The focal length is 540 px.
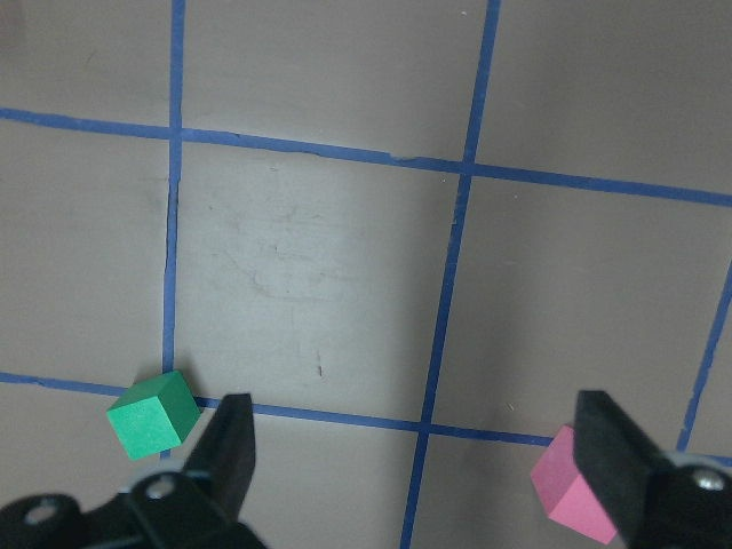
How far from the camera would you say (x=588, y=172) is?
0.44 m

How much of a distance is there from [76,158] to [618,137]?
0.44 meters

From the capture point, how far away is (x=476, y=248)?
45.3cm

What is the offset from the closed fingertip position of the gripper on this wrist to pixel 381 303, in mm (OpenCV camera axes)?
(-6, -12, 307)

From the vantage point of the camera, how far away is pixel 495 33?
1.352ft

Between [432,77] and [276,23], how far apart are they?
12.8 centimetres

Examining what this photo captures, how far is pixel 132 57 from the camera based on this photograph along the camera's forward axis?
1.379ft

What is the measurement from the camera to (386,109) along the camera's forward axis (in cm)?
42.7

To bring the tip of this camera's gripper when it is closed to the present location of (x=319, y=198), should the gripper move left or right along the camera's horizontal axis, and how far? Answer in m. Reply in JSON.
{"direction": "left", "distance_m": 0.058}

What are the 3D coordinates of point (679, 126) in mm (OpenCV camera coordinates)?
(243, -117, 426)

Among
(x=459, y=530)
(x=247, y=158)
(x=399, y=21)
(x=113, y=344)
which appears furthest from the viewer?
(x=459, y=530)

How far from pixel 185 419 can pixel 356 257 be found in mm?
203

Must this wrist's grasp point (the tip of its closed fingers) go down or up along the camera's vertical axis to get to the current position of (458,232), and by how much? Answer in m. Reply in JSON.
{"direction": "up", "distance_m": 0.072}

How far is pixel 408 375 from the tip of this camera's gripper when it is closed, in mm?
327

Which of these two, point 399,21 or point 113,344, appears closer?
point 399,21

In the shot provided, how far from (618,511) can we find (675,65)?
40.8 centimetres

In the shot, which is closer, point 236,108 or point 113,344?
point 236,108

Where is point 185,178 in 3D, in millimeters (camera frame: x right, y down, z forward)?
(-157, -78, 443)

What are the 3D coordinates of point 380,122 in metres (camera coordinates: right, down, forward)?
(0.004, -0.120, 0.430)

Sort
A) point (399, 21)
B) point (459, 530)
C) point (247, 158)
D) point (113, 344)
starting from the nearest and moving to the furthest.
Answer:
point (399, 21) < point (247, 158) < point (113, 344) < point (459, 530)

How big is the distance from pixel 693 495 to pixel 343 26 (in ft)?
1.31

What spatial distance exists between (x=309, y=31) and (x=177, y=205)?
17.7 centimetres

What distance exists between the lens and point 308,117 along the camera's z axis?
0.43 m

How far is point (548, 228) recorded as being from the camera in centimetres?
44.7

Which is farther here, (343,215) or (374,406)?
(374,406)

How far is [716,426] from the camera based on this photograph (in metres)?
0.49

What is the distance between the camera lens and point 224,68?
42.1cm
